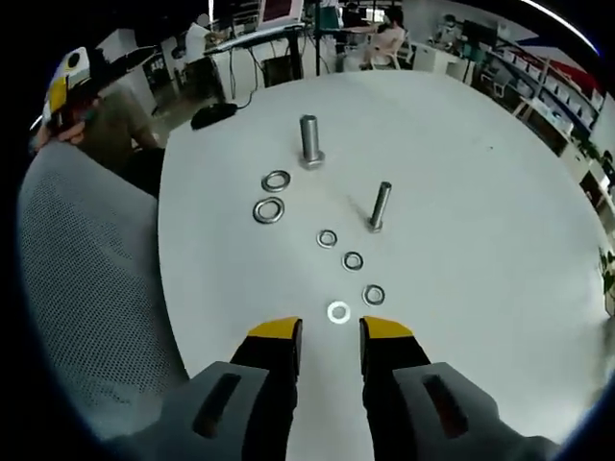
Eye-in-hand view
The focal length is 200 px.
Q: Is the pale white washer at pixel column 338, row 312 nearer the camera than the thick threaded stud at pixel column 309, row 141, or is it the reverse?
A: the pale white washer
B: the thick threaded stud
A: A
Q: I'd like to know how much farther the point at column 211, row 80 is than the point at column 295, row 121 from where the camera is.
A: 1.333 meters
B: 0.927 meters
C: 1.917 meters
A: C
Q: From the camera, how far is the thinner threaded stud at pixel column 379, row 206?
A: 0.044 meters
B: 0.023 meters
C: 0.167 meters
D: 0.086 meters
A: C
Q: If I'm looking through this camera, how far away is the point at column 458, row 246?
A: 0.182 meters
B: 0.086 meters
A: A
